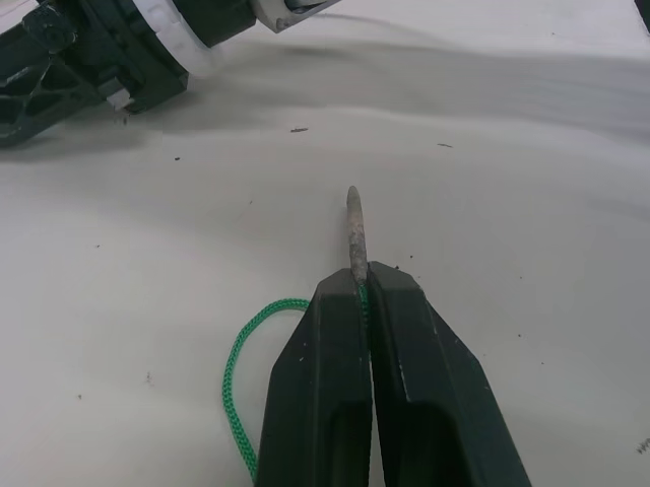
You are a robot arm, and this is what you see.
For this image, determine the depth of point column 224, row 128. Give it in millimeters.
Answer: 170
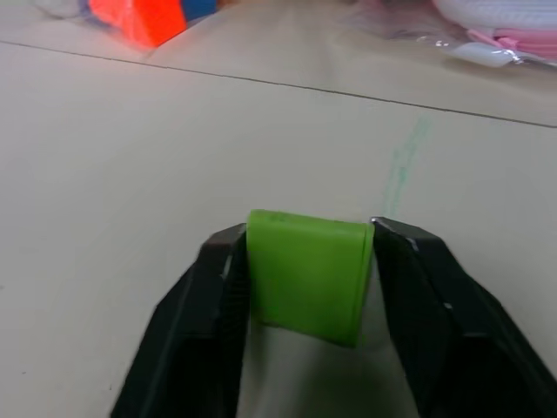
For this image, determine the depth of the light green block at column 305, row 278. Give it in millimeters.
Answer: 84
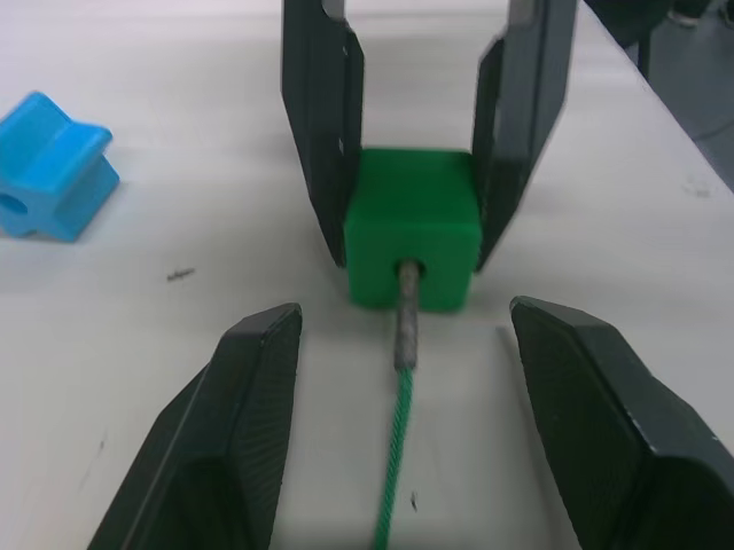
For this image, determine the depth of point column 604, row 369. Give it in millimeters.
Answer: 63
